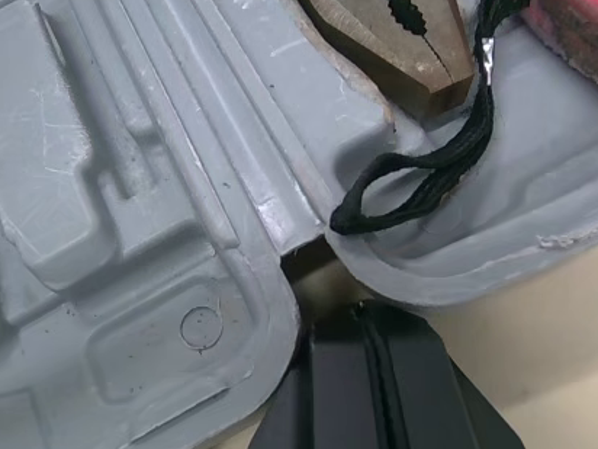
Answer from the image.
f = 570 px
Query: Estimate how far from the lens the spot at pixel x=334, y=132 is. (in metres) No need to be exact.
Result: Around 0.09 metres
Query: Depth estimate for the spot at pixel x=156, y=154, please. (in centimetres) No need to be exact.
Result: Around 11 centimetres
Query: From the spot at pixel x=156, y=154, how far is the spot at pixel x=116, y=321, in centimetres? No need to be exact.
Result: Around 3 centimetres
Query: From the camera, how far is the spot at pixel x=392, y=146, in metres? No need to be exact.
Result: Around 0.10 metres
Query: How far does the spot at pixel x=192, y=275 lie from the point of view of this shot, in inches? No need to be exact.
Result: Around 4 inches
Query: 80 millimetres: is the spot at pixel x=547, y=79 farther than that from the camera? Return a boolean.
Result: True
